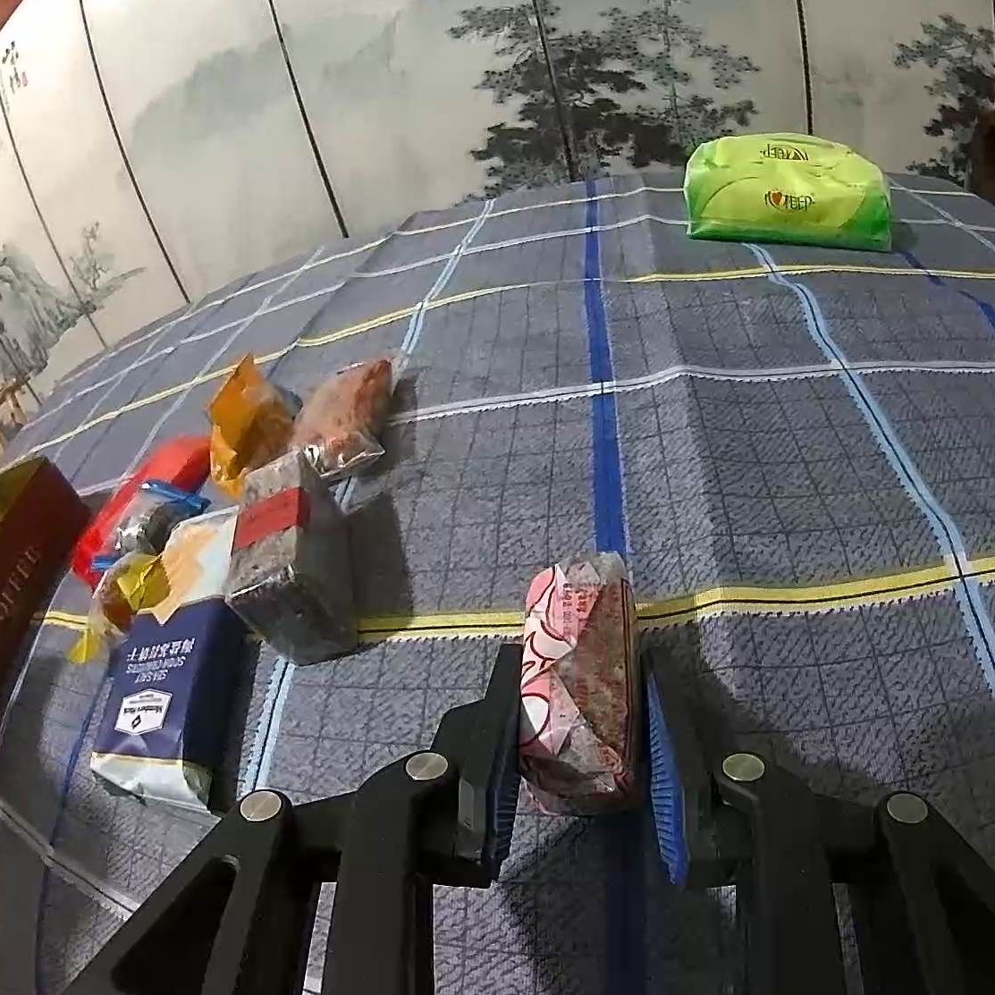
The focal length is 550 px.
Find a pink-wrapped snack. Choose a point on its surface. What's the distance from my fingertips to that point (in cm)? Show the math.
Where the fingertips would meet: at (585, 670), depth ~ 12.9 cm
Pink-wrapped snack: at (580, 665), depth ~ 10.1 cm
Forward = object depth - fingertip depth = 10.1 - 12.9 = -2.8 cm
Right of the fingertips ~ -0.1 cm
Down from the fingertips ~ -0.9 cm
Distance = sqrt(forward**2 + right**2 + down**2) = sqrt((-2.8)**2 + (-0.1)**2 + (-0.9)**2) = 2.9 cm
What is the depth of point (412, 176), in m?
0.90
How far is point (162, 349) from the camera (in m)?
0.45
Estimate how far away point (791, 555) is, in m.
0.15
